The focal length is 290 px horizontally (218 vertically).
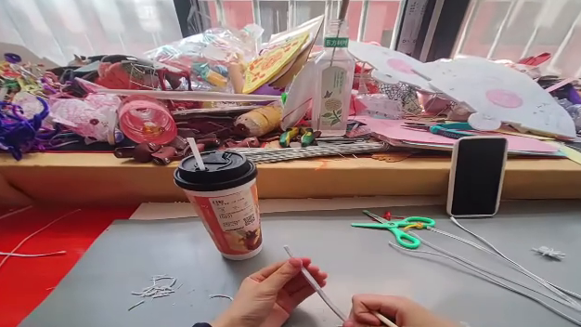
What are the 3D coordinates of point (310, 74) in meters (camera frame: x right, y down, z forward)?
(0.038, -0.207, 0.603)

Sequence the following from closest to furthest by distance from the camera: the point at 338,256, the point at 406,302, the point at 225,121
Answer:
the point at 406,302, the point at 338,256, the point at 225,121

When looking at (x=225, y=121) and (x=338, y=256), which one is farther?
(x=225, y=121)

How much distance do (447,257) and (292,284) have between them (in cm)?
22.5

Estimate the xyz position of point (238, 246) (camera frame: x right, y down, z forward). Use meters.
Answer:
(-0.068, 0.141, 0.361)

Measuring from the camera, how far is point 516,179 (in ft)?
1.507

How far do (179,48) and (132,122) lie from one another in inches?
14.00

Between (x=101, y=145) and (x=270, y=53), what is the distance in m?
0.497

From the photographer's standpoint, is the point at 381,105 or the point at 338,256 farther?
the point at 381,105

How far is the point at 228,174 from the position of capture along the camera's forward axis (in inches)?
12.12

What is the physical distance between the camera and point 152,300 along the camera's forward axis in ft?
1.045

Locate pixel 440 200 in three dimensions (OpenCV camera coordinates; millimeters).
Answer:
(283, 90, 540)

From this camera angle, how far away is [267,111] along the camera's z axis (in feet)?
2.043

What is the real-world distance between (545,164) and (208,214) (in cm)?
53.8

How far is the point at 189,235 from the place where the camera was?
0.469 m

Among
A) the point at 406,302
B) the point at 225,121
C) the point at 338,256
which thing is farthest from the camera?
the point at 225,121

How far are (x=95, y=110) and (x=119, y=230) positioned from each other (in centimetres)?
31.3

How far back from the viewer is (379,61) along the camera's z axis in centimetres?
73.2

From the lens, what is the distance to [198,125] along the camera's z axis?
644 millimetres

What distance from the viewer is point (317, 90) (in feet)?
1.969

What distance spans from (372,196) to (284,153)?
195mm

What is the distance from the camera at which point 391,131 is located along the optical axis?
1.994ft
